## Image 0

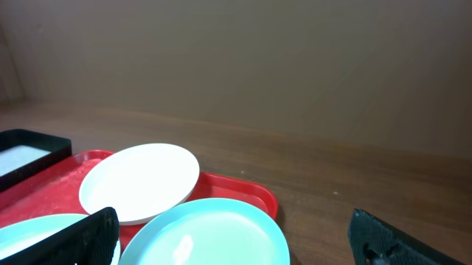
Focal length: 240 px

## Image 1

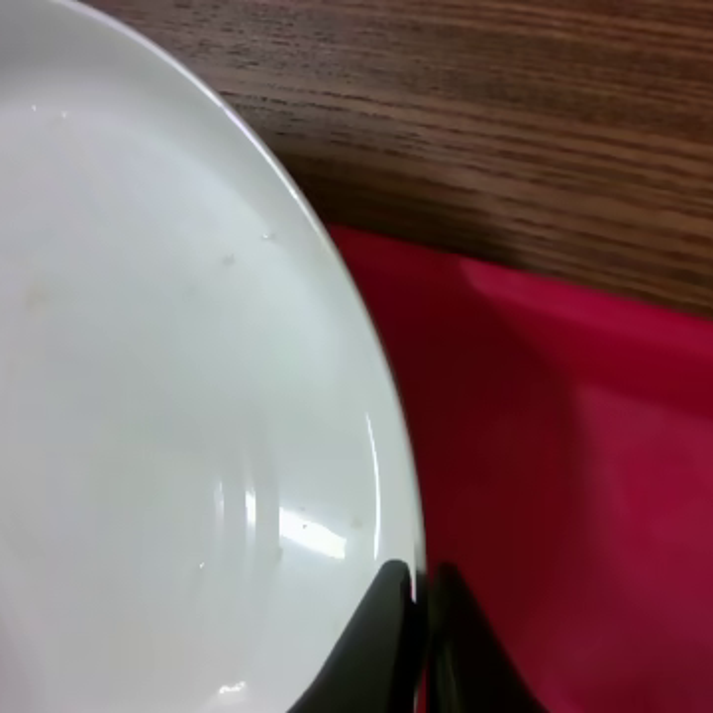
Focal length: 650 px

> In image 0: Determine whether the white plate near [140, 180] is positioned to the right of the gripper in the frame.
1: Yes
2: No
2
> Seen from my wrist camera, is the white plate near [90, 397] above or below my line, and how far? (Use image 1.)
0.7 centimetres up
